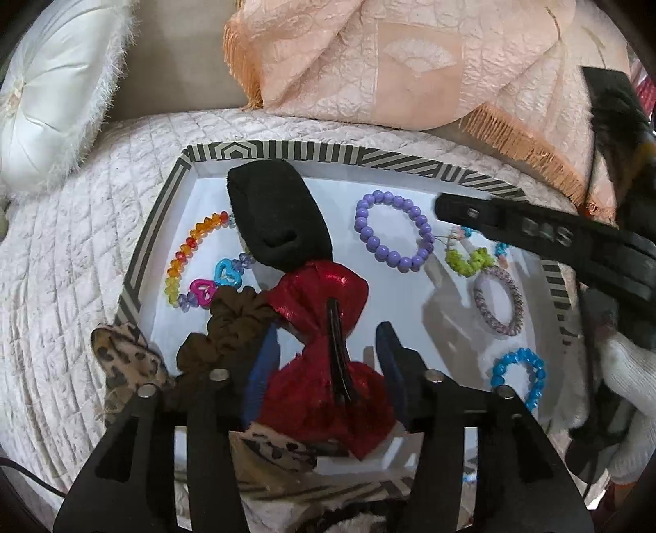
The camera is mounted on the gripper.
Question: distance from camera to the striped tray at [287, 151] in inches?
Answer: 7.3 inches.

Question: How far away does the red bow at [324, 369] sit from the point where this was shot in inches?
Answer: 4.6 inches.

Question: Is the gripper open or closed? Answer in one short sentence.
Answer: The gripper is open.

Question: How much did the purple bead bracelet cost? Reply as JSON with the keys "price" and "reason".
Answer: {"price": null, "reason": "The photo shows no price, so the cost can't be told from it."}

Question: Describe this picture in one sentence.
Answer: A black gripper is held over a white tray with a striped rim, which holds beaded bracelets and fabric hair accessories and sits on a white quilted cover.

